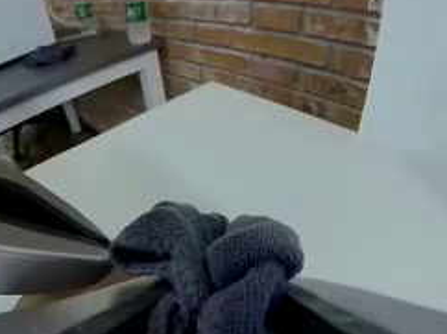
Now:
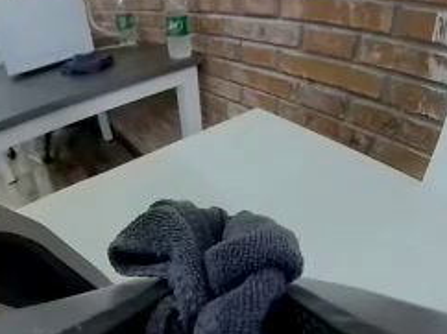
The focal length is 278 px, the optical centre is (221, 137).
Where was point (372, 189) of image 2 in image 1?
[312, 140]
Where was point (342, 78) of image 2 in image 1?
[291, 50]
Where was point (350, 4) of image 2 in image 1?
out of view
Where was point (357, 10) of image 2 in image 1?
out of view
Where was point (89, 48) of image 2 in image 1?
[51, 40]
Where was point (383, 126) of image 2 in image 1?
[331, 91]
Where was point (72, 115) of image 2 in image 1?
[39, 105]
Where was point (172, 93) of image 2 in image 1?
[135, 77]
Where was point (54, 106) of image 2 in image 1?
[21, 97]
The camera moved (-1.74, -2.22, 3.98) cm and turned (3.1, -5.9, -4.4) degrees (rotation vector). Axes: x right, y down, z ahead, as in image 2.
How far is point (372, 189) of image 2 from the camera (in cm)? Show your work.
Same point in image 1: (312, 140)
Lens distortion: too large to triangulate
Estimated depth ≈ 25.8 cm
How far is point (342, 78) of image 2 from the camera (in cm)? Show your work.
Same point in image 1: (291, 50)
Lens distortion: too large to triangulate
Estimated depth ≈ 47.4 cm
